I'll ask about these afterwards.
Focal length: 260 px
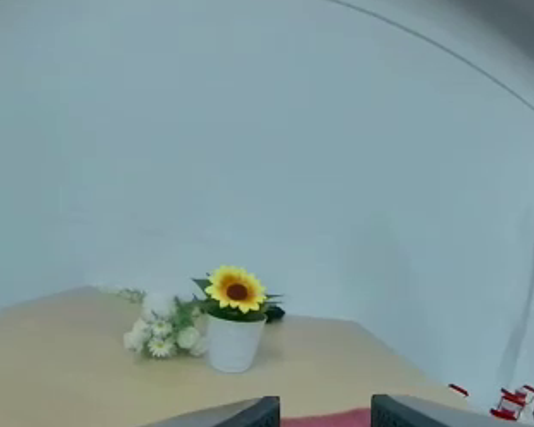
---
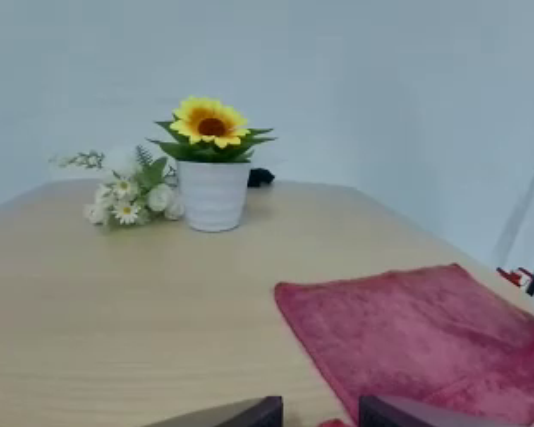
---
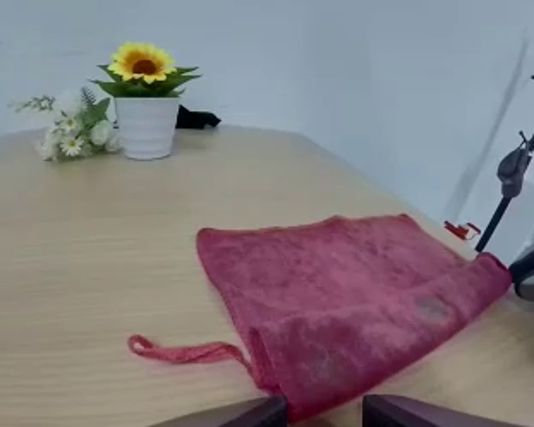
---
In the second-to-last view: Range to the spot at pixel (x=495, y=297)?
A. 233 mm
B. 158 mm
A.
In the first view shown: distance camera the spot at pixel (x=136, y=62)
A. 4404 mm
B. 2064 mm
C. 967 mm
C.
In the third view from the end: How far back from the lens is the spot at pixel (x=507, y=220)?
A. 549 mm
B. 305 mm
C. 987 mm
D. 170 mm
C.
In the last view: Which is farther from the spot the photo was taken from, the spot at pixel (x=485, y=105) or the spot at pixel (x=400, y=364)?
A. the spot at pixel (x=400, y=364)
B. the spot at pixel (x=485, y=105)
B.
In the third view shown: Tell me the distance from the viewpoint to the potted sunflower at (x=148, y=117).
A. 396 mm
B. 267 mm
A.
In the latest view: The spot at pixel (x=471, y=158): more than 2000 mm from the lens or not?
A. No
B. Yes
A.
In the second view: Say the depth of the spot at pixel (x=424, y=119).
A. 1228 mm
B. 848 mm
B.
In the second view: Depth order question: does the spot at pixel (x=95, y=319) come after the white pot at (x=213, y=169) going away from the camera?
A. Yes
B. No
B.
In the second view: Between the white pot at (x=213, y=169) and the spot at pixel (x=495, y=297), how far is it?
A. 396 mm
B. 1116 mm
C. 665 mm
A.
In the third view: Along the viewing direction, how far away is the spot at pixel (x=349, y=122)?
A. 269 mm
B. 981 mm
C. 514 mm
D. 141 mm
B.
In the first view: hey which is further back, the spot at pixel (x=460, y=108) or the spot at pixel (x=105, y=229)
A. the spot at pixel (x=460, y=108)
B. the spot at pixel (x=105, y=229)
A.
